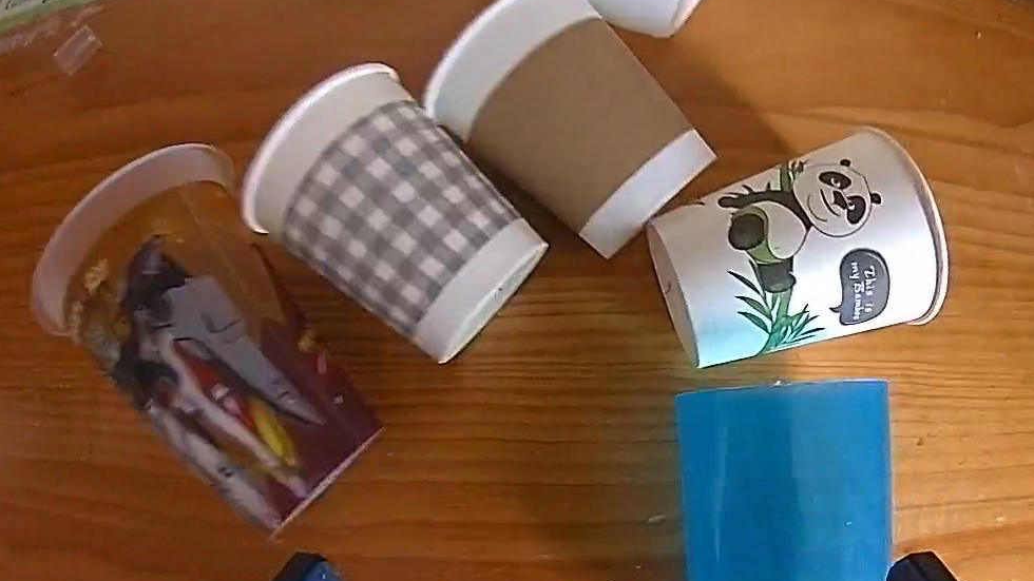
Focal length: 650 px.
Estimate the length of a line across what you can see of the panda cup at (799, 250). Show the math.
Physical size ≈ 5.8 cm
Opposite edges: (773, 167), (828, 340)
Apparent size = √((828 − 773)² + (340 − 167)²) = 182 px
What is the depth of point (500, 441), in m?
0.227
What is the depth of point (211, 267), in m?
0.163
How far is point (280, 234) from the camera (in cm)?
18.3
